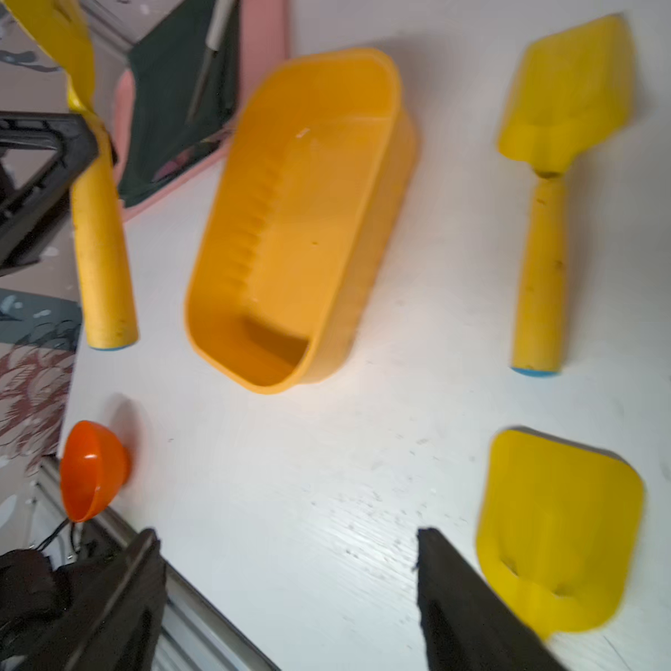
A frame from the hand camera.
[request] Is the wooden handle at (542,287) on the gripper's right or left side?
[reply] right
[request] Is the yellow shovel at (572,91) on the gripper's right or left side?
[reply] right
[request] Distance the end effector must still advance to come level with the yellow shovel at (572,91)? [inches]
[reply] 7.4 in
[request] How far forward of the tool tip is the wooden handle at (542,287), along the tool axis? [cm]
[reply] 13.6 cm
